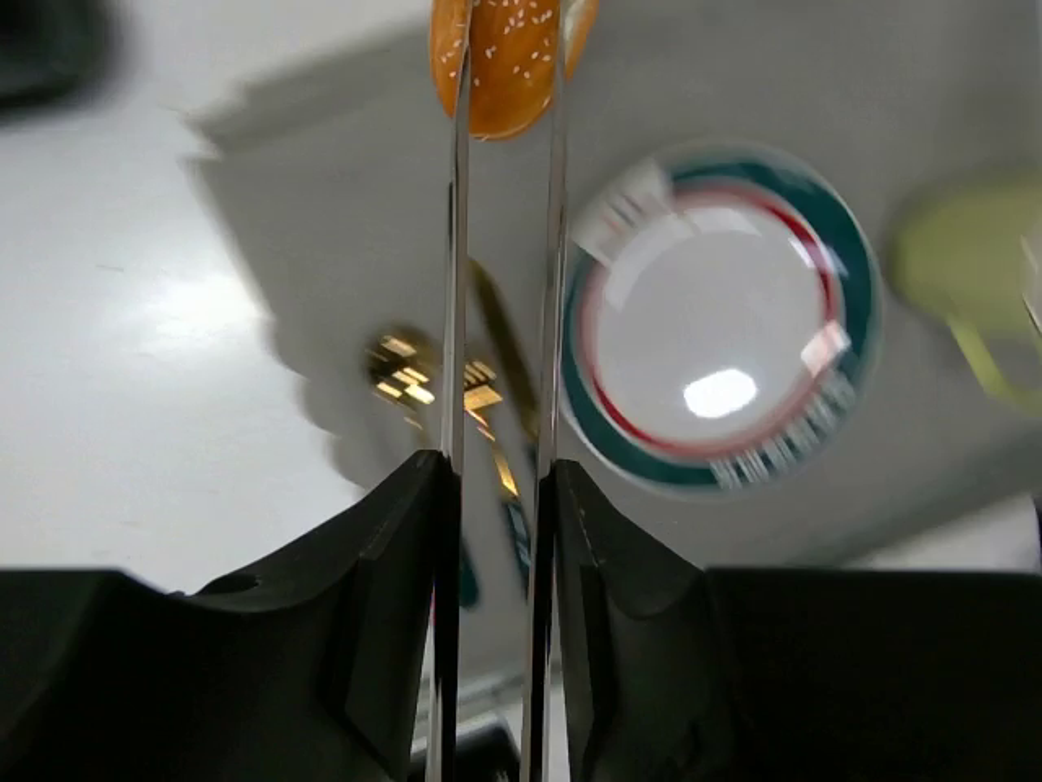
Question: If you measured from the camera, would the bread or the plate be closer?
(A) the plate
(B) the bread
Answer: (B)

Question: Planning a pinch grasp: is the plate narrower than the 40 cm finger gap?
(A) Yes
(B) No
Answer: (A)

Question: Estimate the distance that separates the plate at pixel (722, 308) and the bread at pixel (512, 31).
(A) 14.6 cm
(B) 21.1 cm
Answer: (B)

